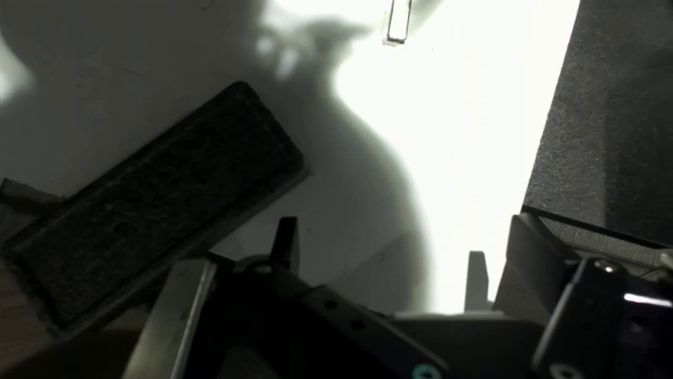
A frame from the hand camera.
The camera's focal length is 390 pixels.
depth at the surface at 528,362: 8.2 cm
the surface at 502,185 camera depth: 18.8 cm
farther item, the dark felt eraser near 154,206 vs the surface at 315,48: the surface at 315,48
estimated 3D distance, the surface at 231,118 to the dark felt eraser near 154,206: 5.0 cm
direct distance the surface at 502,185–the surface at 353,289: 8.8 cm
